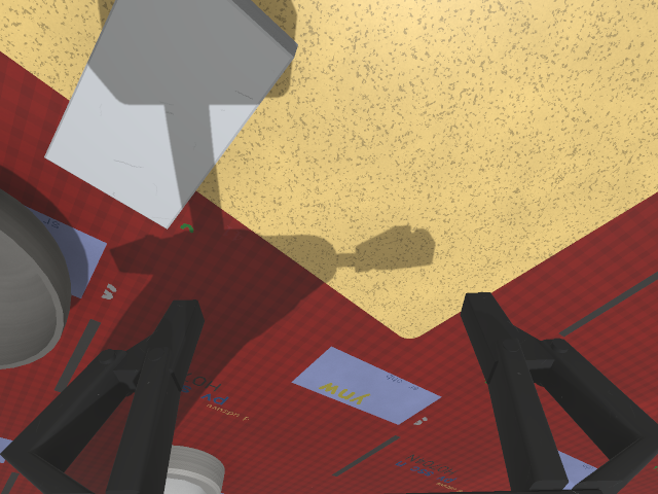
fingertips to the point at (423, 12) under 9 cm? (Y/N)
N.
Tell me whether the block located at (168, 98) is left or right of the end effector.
left
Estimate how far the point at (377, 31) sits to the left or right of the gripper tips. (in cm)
right: 1.9
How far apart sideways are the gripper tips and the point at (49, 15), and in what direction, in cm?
left: 10.4
